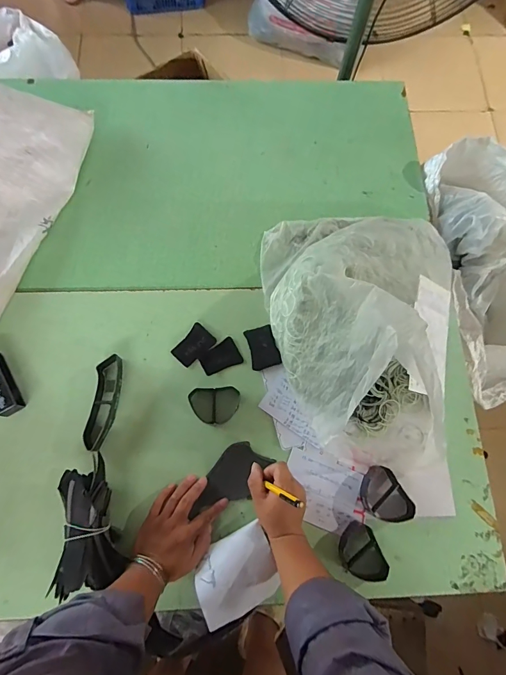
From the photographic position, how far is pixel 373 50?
1.91m

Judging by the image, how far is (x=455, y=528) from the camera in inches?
23.71

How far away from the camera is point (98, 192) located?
766 mm

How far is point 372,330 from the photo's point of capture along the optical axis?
19.60 inches

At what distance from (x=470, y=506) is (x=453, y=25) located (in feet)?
8.15

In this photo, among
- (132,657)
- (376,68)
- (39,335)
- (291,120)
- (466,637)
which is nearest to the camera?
(132,657)

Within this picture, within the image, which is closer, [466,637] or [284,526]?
[284,526]

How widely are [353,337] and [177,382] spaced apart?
31.2 cm

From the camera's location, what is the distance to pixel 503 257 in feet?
2.48

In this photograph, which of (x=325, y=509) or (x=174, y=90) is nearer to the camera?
(x=325, y=509)

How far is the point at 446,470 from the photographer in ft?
2.03

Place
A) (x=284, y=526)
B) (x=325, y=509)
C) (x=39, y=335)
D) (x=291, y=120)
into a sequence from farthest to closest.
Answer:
1. (x=291, y=120)
2. (x=39, y=335)
3. (x=325, y=509)
4. (x=284, y=526)

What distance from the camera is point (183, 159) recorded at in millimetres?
798

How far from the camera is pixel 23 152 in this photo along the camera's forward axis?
2.310 ft

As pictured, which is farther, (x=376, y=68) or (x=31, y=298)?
(x=376, y=68)

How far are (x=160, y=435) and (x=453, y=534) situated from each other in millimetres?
513

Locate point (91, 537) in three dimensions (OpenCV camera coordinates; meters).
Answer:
(-0.230, 0.285, 0.518)

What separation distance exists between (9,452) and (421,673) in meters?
1.26

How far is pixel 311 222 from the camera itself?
0.76m

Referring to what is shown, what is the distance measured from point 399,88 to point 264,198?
0.45 meters

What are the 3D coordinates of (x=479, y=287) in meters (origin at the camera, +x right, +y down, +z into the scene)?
(0.478, -0.106, 0.777)

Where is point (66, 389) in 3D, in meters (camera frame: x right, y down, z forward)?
(-0.324, 0.090, 0.639)

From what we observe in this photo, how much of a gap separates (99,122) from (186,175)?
0.787 feet
